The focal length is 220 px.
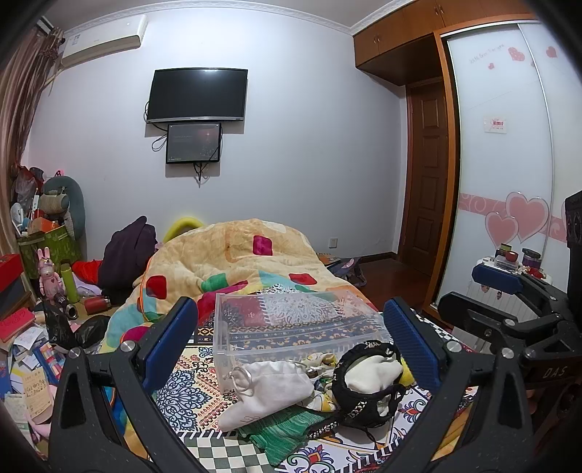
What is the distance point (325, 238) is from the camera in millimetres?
2072

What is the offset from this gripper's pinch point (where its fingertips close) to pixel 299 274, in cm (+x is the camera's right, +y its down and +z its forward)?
(3.0, 11.1, 69.8)

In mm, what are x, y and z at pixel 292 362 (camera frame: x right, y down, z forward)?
(0, 136, 210)

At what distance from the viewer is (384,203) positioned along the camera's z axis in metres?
2.249

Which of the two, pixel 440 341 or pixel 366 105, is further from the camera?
pixel 366 105

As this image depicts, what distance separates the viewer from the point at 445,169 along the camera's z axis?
1.674 metres

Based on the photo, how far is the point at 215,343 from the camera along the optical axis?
229 millimetres

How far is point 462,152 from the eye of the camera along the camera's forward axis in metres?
1.005

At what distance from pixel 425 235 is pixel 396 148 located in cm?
98.7

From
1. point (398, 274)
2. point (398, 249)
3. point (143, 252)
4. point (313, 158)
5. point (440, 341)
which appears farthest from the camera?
point (398, 249)

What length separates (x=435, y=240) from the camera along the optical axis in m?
1.857

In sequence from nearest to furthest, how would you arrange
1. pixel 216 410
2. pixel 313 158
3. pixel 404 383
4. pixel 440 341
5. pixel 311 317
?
pixel 440 341, pixel 216 410, pixel 404 383, pixel 311 317, pixel 313 158

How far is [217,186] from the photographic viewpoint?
1.592 metres

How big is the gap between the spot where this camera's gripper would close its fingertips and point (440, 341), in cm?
8.7

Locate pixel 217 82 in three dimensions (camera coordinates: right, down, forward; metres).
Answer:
(-0.548, -1.124, 1.297)

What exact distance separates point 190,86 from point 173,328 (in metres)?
1.743

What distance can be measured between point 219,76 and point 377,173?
1721 mm

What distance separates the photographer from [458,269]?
1.110 m

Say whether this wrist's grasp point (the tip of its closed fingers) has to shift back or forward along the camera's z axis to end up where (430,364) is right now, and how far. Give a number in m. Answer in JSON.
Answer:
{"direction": "back", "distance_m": 0.071}

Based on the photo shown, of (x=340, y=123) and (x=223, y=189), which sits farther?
(x=340, y=123)

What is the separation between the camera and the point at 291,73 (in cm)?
153.4

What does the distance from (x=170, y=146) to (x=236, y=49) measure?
3.209 feet

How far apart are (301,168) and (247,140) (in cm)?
49.6

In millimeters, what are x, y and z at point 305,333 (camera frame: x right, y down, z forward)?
(26, 187, 397)

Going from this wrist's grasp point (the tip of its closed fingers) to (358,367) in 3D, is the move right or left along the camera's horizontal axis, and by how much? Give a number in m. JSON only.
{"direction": "right", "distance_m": 0.073}

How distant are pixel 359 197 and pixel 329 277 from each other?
1483mm
